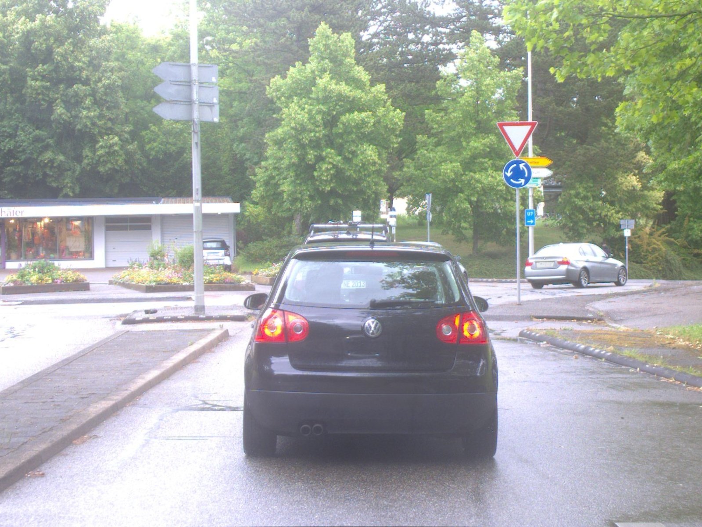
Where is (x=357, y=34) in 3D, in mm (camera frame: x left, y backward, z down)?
(-278, -66655, -10108)

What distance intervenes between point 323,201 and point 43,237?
17016 millimetres

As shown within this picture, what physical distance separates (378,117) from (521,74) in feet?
28.4

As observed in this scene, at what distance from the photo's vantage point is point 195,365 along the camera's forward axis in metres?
17.4

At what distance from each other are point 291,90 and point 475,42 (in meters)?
13.7

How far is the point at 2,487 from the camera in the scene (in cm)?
857

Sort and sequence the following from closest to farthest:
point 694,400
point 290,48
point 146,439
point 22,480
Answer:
1. point 22,480
2. point 146,439
3. point 694,400
4. point 290,48

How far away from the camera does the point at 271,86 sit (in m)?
78.6

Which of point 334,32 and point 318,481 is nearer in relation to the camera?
point 318,481

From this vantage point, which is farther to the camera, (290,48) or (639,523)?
(290,48)

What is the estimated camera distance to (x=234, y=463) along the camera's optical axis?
10.1 m

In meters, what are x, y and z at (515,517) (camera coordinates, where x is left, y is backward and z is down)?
(-0.92, -8.37, 1.40)

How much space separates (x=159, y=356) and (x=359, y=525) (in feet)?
33.9

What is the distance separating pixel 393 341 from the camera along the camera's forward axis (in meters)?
9.53

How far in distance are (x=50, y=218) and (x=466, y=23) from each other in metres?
24.1

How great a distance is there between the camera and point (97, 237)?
7434 centimetres

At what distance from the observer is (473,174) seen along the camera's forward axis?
68443 mm

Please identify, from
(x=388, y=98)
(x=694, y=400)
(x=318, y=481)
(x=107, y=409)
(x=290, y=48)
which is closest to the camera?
(x=318, y=481)

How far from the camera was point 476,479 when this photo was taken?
961 cm

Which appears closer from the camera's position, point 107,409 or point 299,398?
point 299,398

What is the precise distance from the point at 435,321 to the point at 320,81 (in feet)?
189

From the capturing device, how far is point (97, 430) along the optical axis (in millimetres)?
11348

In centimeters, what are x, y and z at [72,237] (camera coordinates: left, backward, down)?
(1366, -7377, -127)
